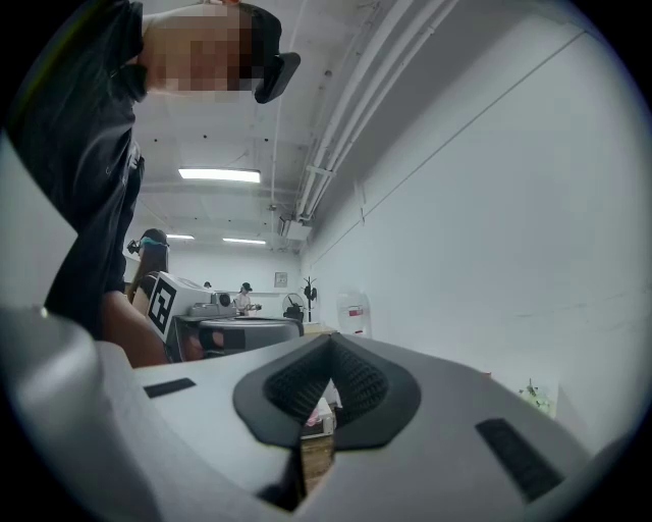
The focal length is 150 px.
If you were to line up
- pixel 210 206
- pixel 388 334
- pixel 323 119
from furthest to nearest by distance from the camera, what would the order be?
pixel 210 206, pixel 323 119, pixel 388 334

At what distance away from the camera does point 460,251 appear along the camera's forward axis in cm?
68.4

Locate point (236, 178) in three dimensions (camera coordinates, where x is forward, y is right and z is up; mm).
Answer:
(1725, -1199, 1057)

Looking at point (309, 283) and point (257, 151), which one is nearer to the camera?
point (257, 151)

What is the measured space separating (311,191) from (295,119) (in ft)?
3.626

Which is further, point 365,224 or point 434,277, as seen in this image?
point 365,224

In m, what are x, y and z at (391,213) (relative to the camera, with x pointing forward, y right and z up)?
(1.242, 0.547, 0.392)

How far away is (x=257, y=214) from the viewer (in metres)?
3.645

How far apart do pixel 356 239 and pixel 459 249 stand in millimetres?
1205

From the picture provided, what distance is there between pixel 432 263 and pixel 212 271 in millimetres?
5674

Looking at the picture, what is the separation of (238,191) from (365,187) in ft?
8.717

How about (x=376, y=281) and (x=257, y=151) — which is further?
(x=257, y=151)

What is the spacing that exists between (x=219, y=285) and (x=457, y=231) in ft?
18.637

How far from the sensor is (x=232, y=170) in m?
1.597

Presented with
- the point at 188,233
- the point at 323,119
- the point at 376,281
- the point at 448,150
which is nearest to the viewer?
the point at 448,150

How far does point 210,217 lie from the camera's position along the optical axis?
3.543 m

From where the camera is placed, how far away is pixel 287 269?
530.2cm

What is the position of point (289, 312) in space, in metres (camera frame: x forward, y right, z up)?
(3.610, -0.935, -1.306)

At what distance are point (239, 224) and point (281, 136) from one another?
2.884 meters

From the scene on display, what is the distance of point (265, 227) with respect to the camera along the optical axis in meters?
4.240

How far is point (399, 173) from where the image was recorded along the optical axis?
3.713ft

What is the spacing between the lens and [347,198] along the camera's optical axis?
2.077m

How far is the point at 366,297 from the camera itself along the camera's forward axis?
1539 mm
